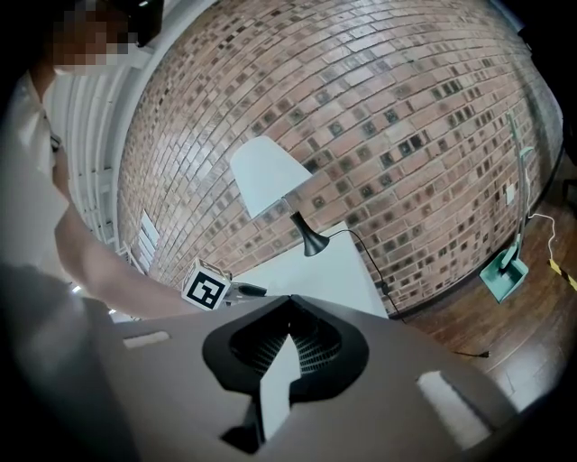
<question>Report the depth value at point (287, 145).
a) 24.0 cm
b) 13.1 cm
c) 43.9 cm
d) 80.2 cm</question>
<answer>c) 43.9 cm</answer>
<question>What's the depth of point (392, 151) in this frame?
a) 35.4 cm
b) 18.1 cm</question>
<answer>a) 35.4 cm</answer>
<question>Report the point-to-point distance between point (392, 151) and point (265, 235).
a) 59.5 cm
b) 267.7 cm
c) 28.0 cm
d) 126.2 cm</question>
<answer>a) 59.5 cm</answer>
<question>depth of point (259, 278)
a) 51.7 cm
b) 81.0 cm
c) 32.9 cm
d) 127.0 cm</question>
<answer>a) 51.7 cm</answer>
